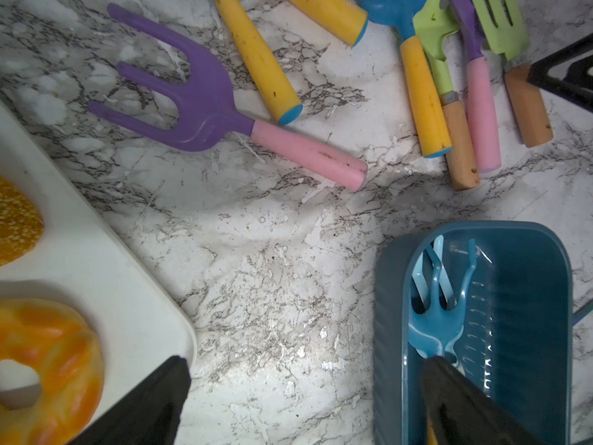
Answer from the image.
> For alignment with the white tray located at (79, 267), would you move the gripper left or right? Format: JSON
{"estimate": "left"}
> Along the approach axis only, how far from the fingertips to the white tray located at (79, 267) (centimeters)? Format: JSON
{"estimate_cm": 8.6}
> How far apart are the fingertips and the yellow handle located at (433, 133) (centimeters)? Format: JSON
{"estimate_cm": 22.0}
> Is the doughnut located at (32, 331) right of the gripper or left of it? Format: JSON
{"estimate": "left"}
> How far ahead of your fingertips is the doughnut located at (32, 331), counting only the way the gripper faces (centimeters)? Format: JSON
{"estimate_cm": 4.9}
